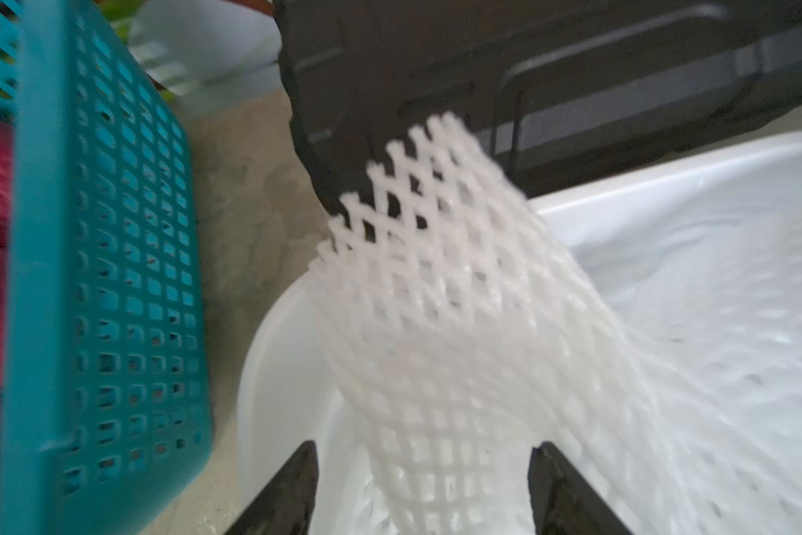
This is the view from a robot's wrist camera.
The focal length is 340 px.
Counting only the direction the gripper points, the teal basket at (105, 427) is ahead of the jaw tips by 16 mm.
Counting only the direction the gripper points, the white tray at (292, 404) is ahead of the jaw tips by 37 mm.
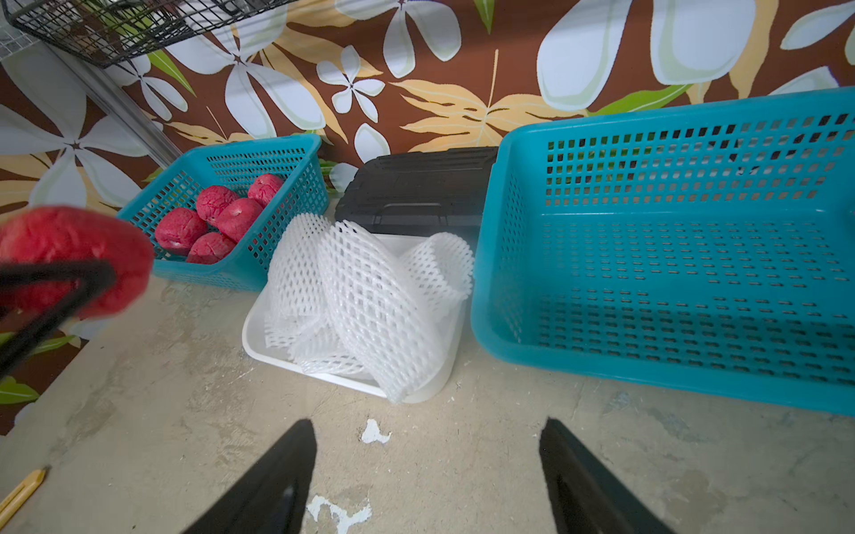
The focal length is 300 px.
Counting only the direction the gripper points, the white tray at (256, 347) is ahead of the jaw tips by 187 mm.
Counting only the direction the gripper points, the black case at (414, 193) is ahead of the jaw tips by 323 mm.
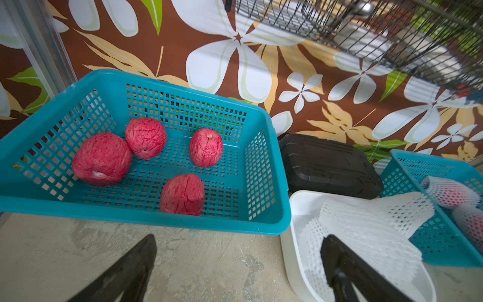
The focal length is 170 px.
Counting only the direction the gripper points, the teal basket at (113, 97) is ahead of the jaw tips by 279 mm.
Counting only the direction the gripper points, the white tray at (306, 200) is ahead of the jaw tips by 188 mm.
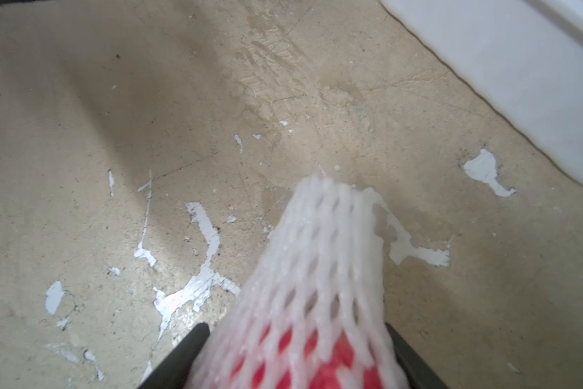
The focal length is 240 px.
Counting only the direction the gripper points, the white tub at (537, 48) is ahead of the jaw tips by 67 mm.
